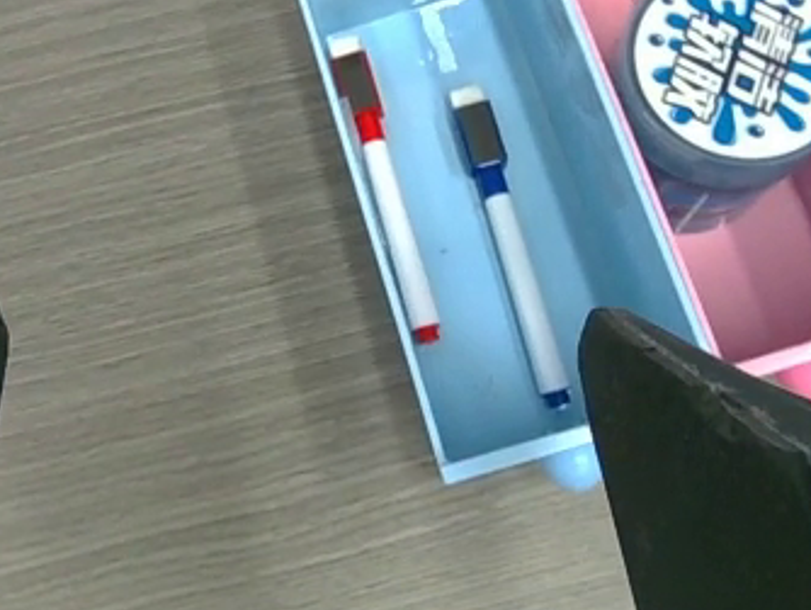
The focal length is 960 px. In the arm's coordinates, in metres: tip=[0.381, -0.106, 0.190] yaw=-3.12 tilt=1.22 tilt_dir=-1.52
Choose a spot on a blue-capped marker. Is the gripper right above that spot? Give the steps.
Blue-capped marker: pixel (472, 110)
Spot straight below the gripper: (353, 447)
Offset right in the image ≈ 0.043 m
Offset up in the image ≈ 0.108 m
Image right, in the arm's axes = (cos(yaw), sin(yaw)) = (cos(-3.12), sin(-3.12)) = (-1.000, -0.022)
Image up, in the arm's axes = (-sin(yaw), cos(yaw)) = (0.022, -1.000)
Move = offset right * image right + offset up * image up = 0.043 * (-1.000, -0.022) + 0.108 * (0.022, -1.000) = (-0.041, -0.109) m
Goal = tip + move = (0.381, -0.106) + (-0.041, -0.109) = (0.340, -0.215) m
Length of the move = sqrt((-0.041)^2 + (-0.109)^2) = 0.116 m
Lined up (within 0.02 m)? 0.116 >= 0.02, so no
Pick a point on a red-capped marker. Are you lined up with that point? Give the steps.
Red-capped marker: pixel (353, 69)
Spot straight below the gripper: (353, 447)
Offset right in the image ≈ 0.003 m
Offset up in the image ≈ 0.127 m
Image right, in the arm's axes = (cos(yaw), sin(yaw)) = (cos(-3.12), sin(-3.12)) = (-1.000, -0.022)
Image up, in the arm's axes = (-sin(yaw), cos(yaw)) = (0.022, -1.000)
Move = offset right * image right + offset up * image up = 0.003 * (-1.000, -0.022) + 0.127 * (0.022, -1.000) = (0.000, -0.127) m
Goal = tip + move = (0.381, -0.106) + (0.000, -0.127) = (0.381, -0.233) m
Length of the move = sqrt(0.000^2 + (-0.127)^2) = 0.127 m
Lined up (within 0.02 m)? 0.127 >= 0.02, so no
